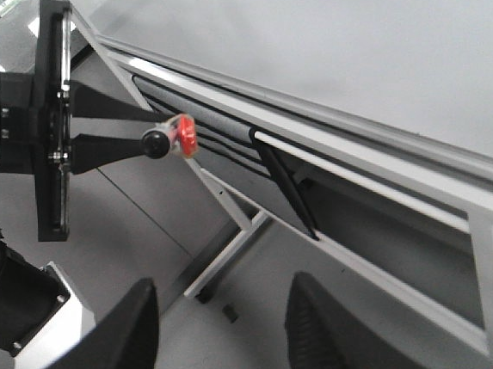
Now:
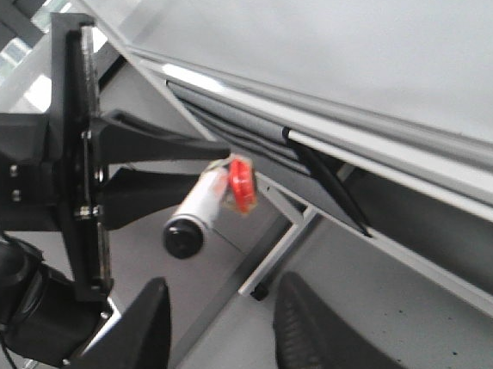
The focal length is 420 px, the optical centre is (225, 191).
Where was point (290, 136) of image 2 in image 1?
[256, 136]
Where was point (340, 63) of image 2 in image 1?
[321, 63]
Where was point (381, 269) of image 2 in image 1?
[321, 277]
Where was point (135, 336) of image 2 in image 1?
on the gripper
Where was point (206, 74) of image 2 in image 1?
[181, 69]
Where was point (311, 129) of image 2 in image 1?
[280, 128]
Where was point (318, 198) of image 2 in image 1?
[272, 200]
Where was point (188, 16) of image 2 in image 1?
[173, 9]
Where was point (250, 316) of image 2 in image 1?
[193, 319]
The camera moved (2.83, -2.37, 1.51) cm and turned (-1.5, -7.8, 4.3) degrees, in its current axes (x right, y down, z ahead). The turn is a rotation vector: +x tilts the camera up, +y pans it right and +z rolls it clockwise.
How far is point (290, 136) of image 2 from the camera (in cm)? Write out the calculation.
Same point in image 1: (256, 136)
Lens distortion: small
Corrected for the turn = (256, 136) rotated by (1.5, 7.8, -4.3) degrees = (310, 119)
Disparity in x = 310 - 290 = 20 px
Pixels from centre = 310 - 225 = 85 px
Depth = (focal length · move right - pixels from centre · move ahead) / disparity = (420 · 2.83 - 85 · 1.51) / 20 = (1188.6 - 128.35) / 20 = 1060.25 / 20 = 53.0 cm
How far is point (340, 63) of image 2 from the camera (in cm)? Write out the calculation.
Same point in image 1: (321, 63)
Lens distortion: small
Corrected for the turn = (321, 63) rotated by (1.5, 7.8, -4.3) degrees = (374, 36)
Disparity in x = 374 - 340 = 34 px
Pixels from centre = 374 - 225 = 149 px
Depth = (focal length · move right - pixels from centre · move ahead) / disparity = (420 · 2.83 - 149 · 1.51) / 34 = (1188.6 - 224.99) / 34 = 963.61 / 34 = 28.3 cm
